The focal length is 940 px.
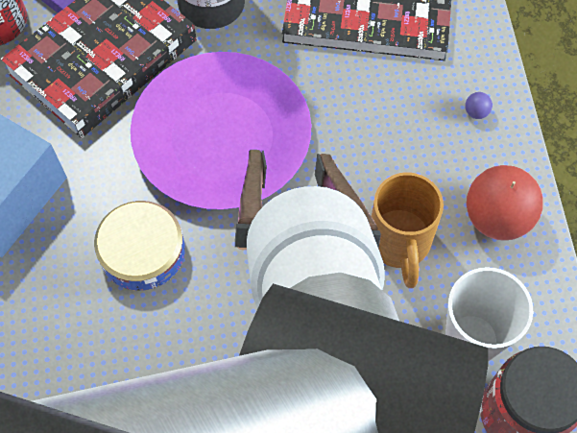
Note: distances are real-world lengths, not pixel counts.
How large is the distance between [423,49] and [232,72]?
0.210 m

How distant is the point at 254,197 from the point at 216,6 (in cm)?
45.4

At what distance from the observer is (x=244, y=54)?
3.356 ft

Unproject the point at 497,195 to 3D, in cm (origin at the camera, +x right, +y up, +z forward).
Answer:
(20.1, 2.0, 90.1)

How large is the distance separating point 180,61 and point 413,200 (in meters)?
0.294

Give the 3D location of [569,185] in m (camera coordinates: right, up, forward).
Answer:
(0.578, 0.063, 1.925)

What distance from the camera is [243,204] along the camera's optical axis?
24.34 inches

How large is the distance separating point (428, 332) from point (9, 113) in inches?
27.70

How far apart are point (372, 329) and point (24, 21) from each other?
0.760 meters

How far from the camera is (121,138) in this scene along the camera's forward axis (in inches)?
39.58

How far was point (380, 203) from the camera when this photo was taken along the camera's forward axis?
0.925m

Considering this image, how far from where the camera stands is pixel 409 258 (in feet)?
2.855

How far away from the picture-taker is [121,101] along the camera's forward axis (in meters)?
1.018

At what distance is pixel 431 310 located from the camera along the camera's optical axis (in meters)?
0.923

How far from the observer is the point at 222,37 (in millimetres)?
1058

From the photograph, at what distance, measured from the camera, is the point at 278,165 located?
977 mm

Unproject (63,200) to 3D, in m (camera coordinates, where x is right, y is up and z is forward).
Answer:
(-0.230, 0.017, 0.976)

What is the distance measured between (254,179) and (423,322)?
0.327m
